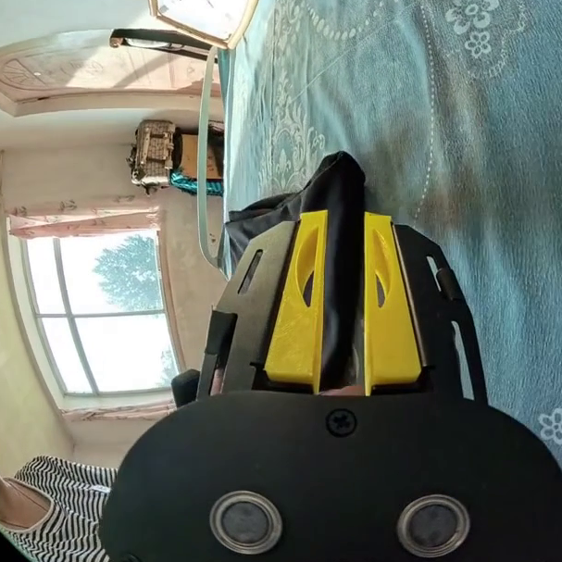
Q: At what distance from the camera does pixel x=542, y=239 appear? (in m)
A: 0.089m from the camera.
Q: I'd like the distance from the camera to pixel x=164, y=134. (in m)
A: 2.205m.
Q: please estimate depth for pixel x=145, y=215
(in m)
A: It's roughly 3.193m from the lens.
